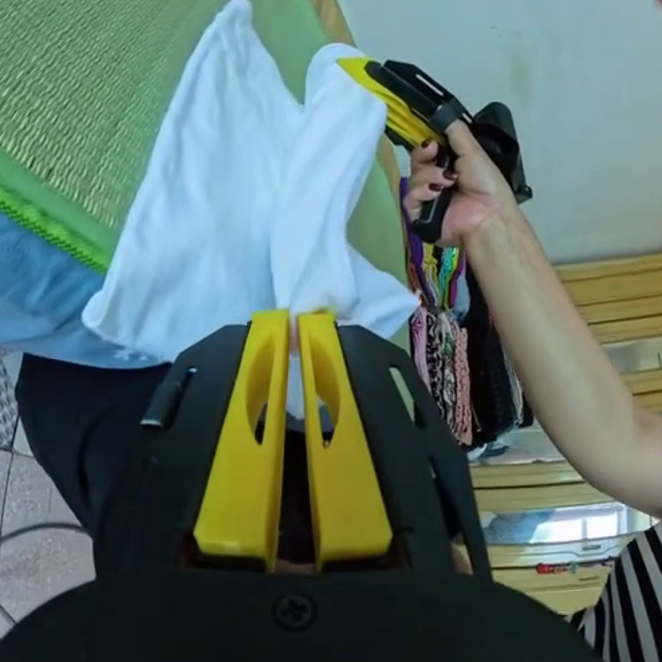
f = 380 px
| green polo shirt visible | no |
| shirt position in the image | [236, 209] |
